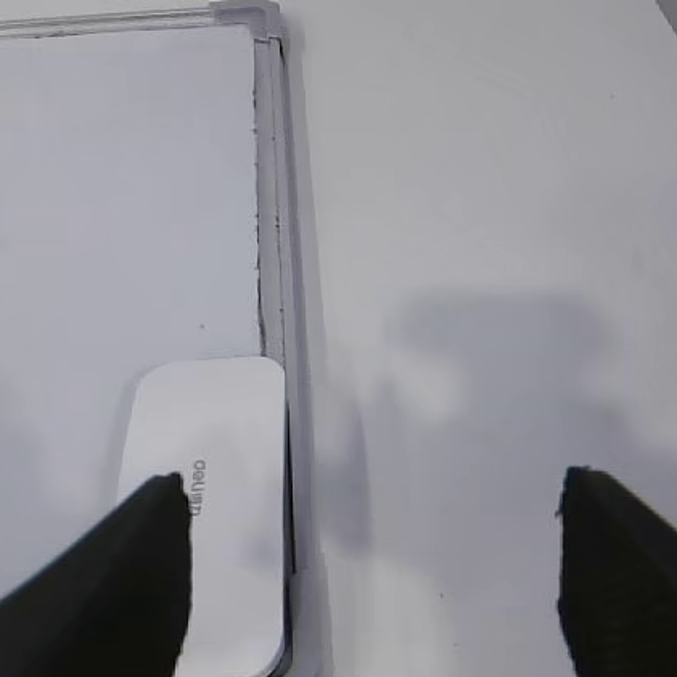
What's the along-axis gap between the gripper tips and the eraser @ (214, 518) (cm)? 13.5
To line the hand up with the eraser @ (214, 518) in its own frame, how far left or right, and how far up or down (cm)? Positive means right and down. [-5.4, 9.7]
